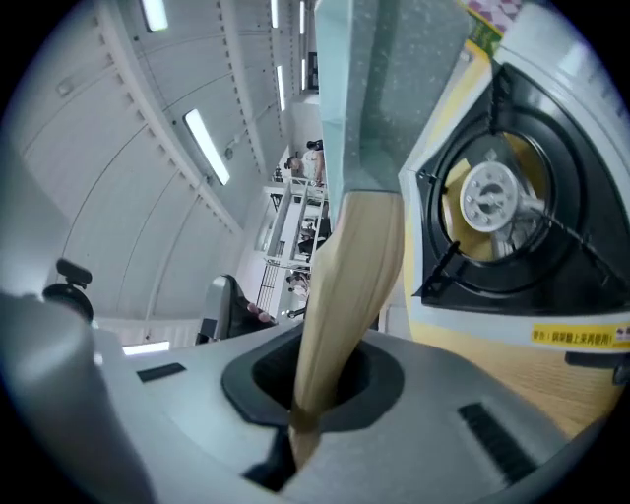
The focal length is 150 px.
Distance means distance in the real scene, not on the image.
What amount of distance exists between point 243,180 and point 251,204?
0.797 metres

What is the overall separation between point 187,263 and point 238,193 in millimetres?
1960

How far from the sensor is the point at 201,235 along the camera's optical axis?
2.209 meters

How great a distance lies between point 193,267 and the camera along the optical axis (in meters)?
2.112

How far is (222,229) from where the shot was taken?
282.1 centimetres

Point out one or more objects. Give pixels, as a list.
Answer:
- stove (511, 206)
- frying pan (394, 89)

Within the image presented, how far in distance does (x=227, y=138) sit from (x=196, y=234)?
191.7 centimetres

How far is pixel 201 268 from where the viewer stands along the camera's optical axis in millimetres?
2312

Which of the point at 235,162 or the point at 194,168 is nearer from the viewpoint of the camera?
the point at 194,168

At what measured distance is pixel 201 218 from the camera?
213.3 centimetres

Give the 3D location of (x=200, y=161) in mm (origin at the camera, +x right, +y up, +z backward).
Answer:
(-1803, 1348, -1770)

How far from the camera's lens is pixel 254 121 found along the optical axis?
2590 millimetres

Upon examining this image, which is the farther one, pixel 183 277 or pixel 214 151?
pixel 183 277

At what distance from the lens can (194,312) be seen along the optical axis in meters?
2.146

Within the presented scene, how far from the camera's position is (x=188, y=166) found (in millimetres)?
1419

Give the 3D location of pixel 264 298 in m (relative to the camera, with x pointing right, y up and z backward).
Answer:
(-2.049, -2.007, -5.537)

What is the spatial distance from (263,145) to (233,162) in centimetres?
151.3

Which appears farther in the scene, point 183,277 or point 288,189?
point 288,189
